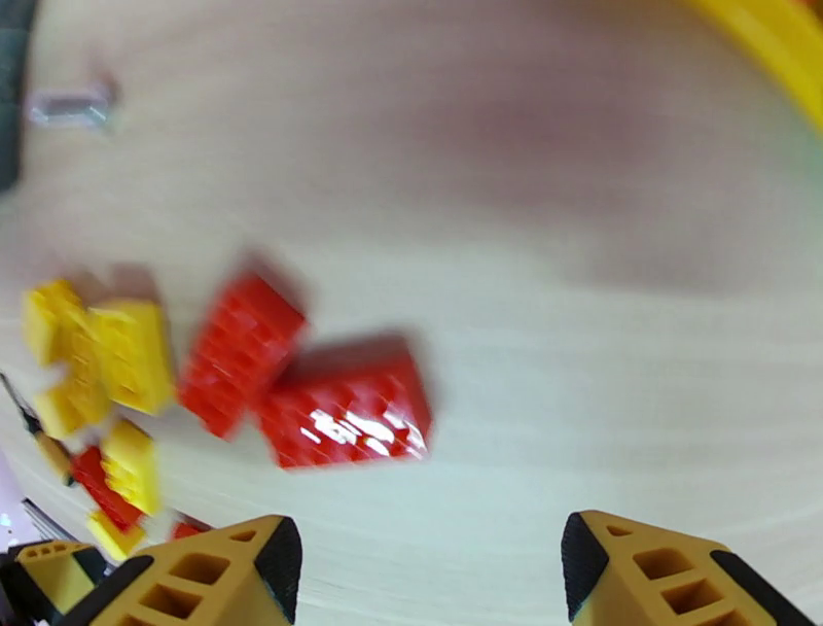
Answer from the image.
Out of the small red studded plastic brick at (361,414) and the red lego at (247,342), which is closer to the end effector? the small red studded plastic brick
